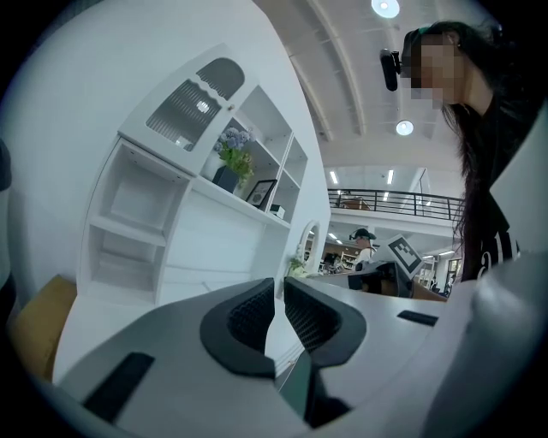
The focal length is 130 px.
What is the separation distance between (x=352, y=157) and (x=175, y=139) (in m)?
5.857

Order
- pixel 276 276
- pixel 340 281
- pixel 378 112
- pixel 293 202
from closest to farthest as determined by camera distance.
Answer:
pixel 340 281 < pixel 276 276 < pixel 293 202 < pixel 378 112

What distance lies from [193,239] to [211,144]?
0.507m

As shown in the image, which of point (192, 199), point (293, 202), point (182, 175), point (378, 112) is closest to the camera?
point (182, 175)

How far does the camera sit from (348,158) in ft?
15.269

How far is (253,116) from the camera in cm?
79.5

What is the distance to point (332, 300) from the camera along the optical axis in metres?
0.067

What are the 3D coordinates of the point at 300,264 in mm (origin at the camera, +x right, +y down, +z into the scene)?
(263, 550, 1382)

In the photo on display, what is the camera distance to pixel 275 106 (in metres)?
0.680

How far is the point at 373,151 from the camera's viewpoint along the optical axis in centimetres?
414.2

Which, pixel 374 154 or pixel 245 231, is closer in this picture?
pixel 245 231

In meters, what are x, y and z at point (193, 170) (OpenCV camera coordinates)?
(-0.291, -0.158, 0.392)

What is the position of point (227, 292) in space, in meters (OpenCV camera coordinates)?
(-0.033, 0.053, 0.077)

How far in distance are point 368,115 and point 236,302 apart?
6.209 metres

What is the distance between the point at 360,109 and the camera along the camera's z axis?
3.429 meters

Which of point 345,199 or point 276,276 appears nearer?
point 276,276

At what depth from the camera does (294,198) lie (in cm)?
100.6

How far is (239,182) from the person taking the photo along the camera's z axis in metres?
0.755

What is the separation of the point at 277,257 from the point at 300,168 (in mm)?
754

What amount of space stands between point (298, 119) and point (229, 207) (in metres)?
1.433

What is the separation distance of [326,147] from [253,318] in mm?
6523

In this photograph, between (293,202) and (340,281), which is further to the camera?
(293,202)

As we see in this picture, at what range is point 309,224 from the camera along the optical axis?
1.758 metres
